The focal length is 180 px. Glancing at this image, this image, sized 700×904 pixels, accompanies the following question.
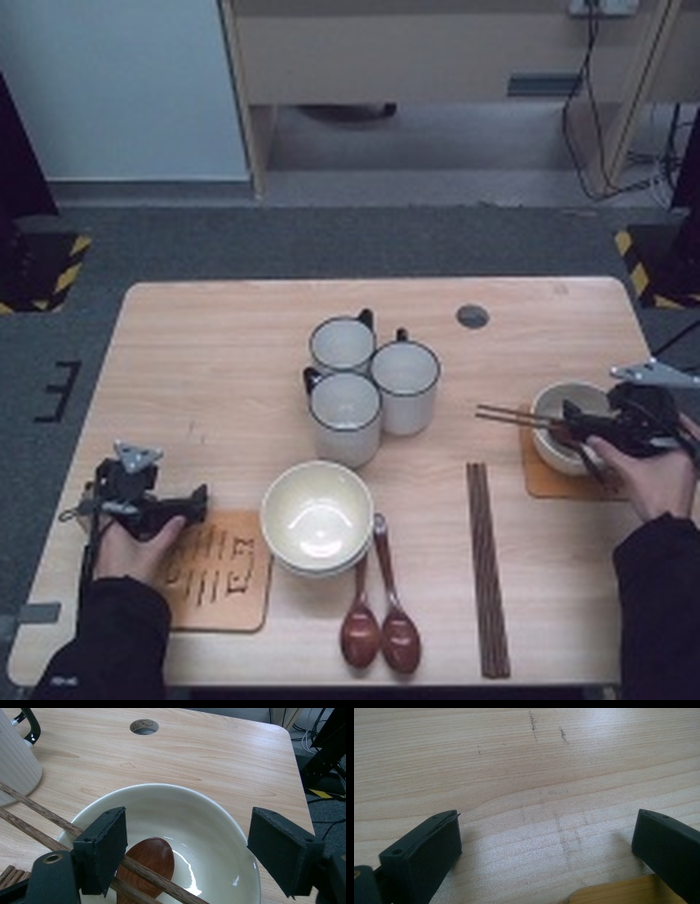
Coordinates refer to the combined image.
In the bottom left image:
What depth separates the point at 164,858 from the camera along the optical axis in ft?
0.481

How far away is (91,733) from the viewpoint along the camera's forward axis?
11.24 inches

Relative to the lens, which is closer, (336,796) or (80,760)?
(80,760)

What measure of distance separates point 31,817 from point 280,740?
0.374 metres

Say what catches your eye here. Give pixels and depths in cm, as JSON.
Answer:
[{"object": "cream bowl", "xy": [204, 810], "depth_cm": 13.4}, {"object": "brown wooden spoon", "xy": [148, 855], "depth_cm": 14.7}]

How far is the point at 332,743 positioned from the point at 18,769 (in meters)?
1.304

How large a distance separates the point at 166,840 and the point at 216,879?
0.053 metres

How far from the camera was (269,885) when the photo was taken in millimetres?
162

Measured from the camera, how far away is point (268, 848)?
0.078m

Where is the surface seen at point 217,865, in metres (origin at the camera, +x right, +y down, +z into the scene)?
(0.035, 0.046, 0.137)

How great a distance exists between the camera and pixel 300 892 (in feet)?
0.209

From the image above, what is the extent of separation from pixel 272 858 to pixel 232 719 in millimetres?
320

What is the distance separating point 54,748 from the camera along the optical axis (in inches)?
10.25

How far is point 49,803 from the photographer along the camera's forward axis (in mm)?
204

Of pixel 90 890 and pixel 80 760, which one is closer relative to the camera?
pixel 90 890

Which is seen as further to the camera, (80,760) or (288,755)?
(288,755)

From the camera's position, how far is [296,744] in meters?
1.305

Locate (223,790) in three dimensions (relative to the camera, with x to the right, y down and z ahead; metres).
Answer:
(0.065, -0.019, 0.227)
